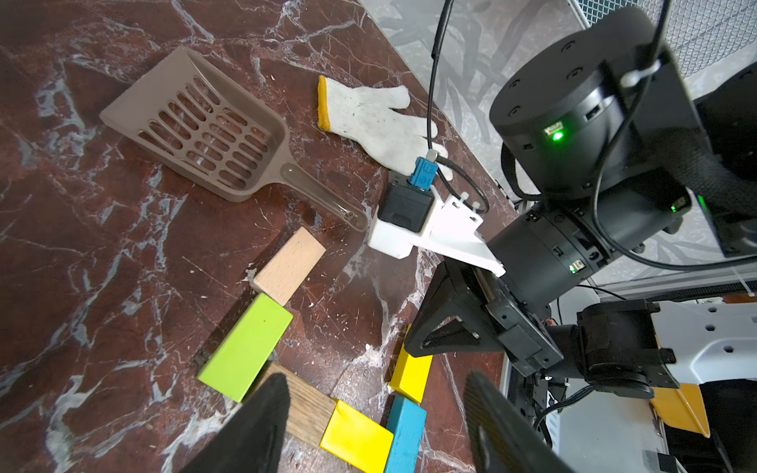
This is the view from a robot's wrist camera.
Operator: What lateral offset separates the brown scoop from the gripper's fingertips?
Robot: My estimate is 0.138 m left.
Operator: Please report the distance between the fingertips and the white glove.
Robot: I'd put it at 0.296 m.
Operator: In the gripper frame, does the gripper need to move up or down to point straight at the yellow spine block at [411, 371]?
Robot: You'd move down.
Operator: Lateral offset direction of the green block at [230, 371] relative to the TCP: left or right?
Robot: Left!
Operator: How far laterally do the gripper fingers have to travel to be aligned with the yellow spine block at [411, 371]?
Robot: Probably 0.033 m right.
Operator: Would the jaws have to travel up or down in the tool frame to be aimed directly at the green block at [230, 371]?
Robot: Shift down.
